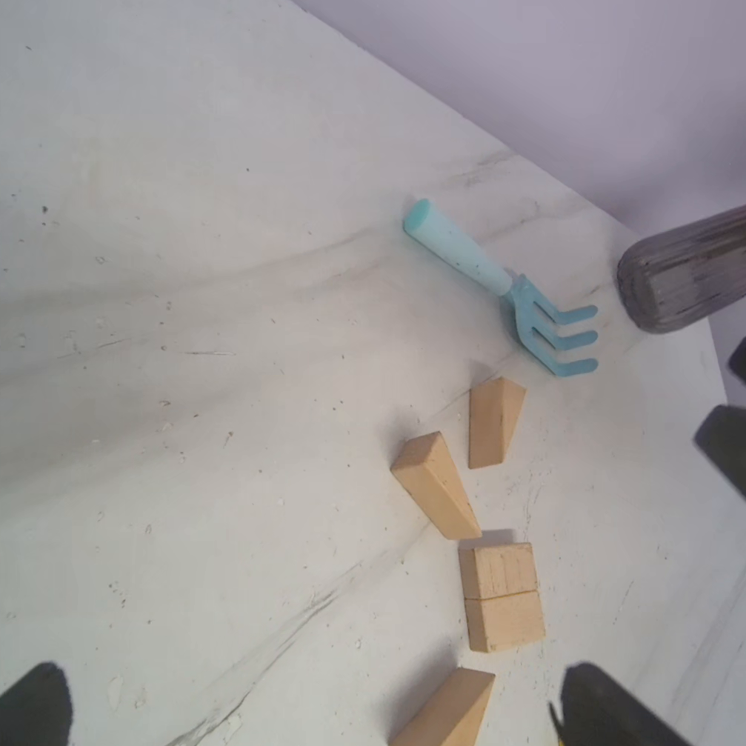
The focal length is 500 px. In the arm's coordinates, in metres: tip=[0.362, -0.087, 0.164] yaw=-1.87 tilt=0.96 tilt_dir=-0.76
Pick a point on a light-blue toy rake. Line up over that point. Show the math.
Light-blue toy rake: at (429, 226)
Going straight down, the gripper lands at: (132, 647)
Gap right in the image ≈ 0.170 m
Gap up in the image ≈ 0.257 m
Image right, in the arm's axes = (cos(yaw), sin(yaw)) = (cos(-1.87), sin(-1.87)) = (-0.295, -0.956)
Image up, in the arm's axes = (-sin(yaw), cos(yaw)) = (0.956, -0.295)
Move = gap right × image right + gap up × image up = 0.170 × (-0.295, -0.956) + 0.257 × (0.956, -0.295) = (0.196, -0.238) m
New position = tip + move = (0.362, -0.087) + (0.196, -0.238) = (0.558, -0.325) m
Length of the move = √(0.196² + (-0.238)²) = 0.308 m
Lined up before moving (within 0.02 m)? 0.308 ≥ 0.02, so no
